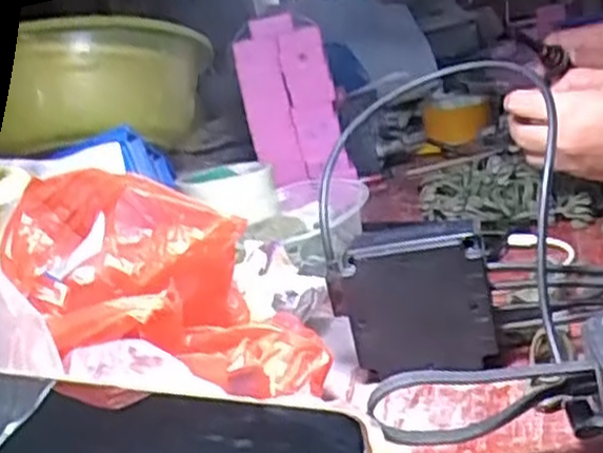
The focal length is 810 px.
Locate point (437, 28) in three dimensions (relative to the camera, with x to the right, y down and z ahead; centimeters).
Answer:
(18.8, -27.3, 111.9)

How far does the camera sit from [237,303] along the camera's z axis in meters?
0.46

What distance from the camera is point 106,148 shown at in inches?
25.53

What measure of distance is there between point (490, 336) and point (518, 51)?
351mm

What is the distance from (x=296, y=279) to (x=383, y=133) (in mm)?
470

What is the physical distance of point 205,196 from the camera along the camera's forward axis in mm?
694

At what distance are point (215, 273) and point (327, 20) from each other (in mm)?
775

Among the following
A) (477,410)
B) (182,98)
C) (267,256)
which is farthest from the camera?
(182,98)

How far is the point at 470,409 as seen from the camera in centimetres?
40.6

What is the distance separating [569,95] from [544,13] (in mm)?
613

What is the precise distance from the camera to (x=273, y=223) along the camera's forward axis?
0.66 metres

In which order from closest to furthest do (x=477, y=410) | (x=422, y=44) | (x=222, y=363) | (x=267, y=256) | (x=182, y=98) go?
1. (x=222, y=363)
2. (x=477, y=410)
3. (x=267, y=256)
4. (x=182, y=98)
5. (x=422, y=44)

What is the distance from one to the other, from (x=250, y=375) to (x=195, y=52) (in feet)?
1.38

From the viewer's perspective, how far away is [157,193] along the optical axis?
40.8 centimetres

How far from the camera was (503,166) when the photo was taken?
693 mm

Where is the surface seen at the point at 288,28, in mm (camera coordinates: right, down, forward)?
(-12, -190, 786)

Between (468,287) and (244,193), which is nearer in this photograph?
(468,287)

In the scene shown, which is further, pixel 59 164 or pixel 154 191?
pixel 59 164

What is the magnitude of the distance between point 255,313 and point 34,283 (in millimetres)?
138

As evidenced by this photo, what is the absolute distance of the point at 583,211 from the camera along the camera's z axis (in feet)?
2.05

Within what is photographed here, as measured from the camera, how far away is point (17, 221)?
0.40m

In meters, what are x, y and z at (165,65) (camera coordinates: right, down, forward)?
(-0.114, -0.135, 0.694)

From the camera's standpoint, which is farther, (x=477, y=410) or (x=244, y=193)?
(x=244, y=193)
